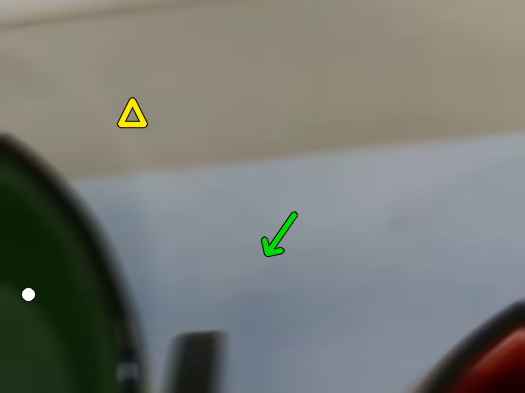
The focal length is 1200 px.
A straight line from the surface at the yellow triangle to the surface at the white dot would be six centimetres long.
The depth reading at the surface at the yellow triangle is thirty-six centimetres.
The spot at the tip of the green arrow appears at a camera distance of thirty-four centimetres.
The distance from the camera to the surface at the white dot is thirty-five centimetres.
